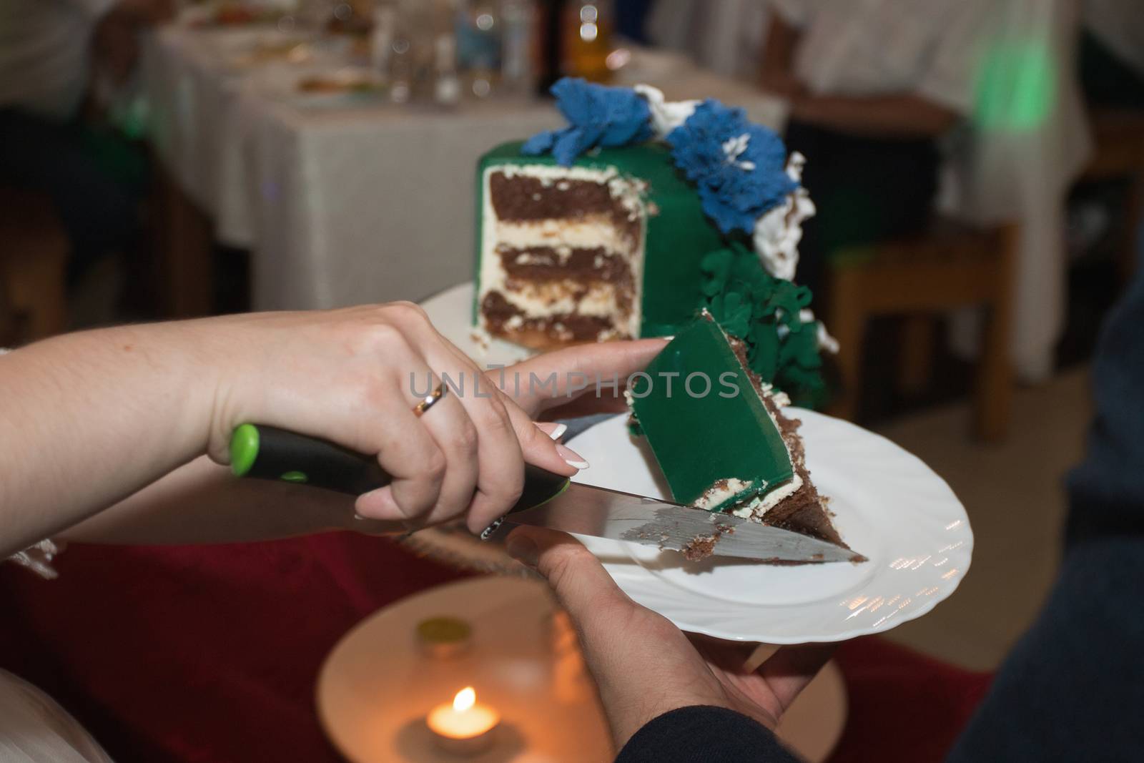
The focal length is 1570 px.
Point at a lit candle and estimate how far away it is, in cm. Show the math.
Position in the image: (463, 724)
Edges: (426, 720), (495, 728)
Size in the image = sqrt((495 - 426)^2 + (728 - 720)^2) = 69 px
Actual size ≈ 3.9 cm
Depth = focal length * actual size / size in the image = 1570 * 3.9 / 69 = 88.7 cm
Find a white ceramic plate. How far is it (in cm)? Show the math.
Position in the image: (801, 594)
Edges: (581, 539), (972, 545)
Size in the image = sqrt((972 - 581)^2 + (545 - 539)^2) = 391 px
Actual size ≈ 21.0 cm
Depth = focal length * actual size / size in the image = 1570 * 21.0 / 391 = 84.3 cm
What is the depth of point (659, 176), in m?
1.237
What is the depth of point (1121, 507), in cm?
63.5
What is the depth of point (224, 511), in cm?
93.2
